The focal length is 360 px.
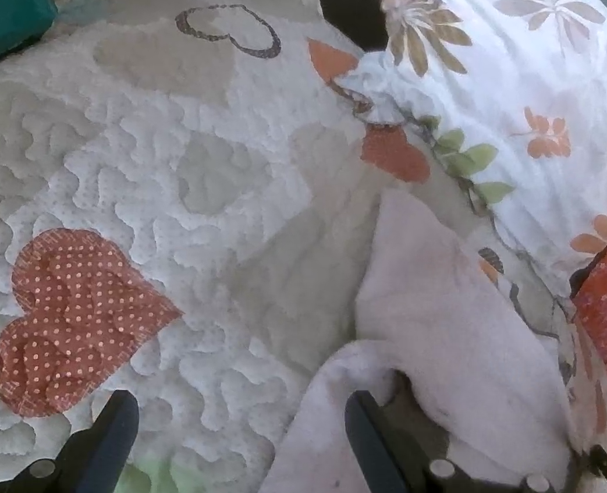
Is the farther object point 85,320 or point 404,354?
point 404,354

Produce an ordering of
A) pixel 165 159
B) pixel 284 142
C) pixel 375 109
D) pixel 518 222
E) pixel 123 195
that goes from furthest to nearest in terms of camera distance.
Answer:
pixel 518 222, pixel 375 109, pixel 284 142, pixel 165 159, pixel 123 195

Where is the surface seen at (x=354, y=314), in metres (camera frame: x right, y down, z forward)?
(0.034, 0.043, 0.230)

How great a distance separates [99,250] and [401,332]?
18.7cm

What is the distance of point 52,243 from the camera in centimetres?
14.4

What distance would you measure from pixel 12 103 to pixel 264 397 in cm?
23.6

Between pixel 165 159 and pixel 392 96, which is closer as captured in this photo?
pixel 165 159

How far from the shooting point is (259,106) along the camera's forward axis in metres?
0.269

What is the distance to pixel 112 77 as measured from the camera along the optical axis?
0.681 feet

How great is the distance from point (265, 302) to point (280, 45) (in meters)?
0.281

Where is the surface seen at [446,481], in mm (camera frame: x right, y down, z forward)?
(35, 50, 63)

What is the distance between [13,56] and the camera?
0.171 meters

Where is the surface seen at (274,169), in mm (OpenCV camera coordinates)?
(-19, -54, 245)

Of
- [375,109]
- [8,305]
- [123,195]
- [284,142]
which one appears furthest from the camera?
[375,109]

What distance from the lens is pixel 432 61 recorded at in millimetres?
347

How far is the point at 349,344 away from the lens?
0.686 ft

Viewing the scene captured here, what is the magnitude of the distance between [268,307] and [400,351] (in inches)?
3.57

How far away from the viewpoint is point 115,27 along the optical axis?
0.234 metres

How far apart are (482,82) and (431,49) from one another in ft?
0.215

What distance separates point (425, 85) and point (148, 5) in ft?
0.973

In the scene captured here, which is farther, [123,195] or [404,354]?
[404,354]

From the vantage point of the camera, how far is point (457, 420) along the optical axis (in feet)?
0.718

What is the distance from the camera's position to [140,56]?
0.231 m
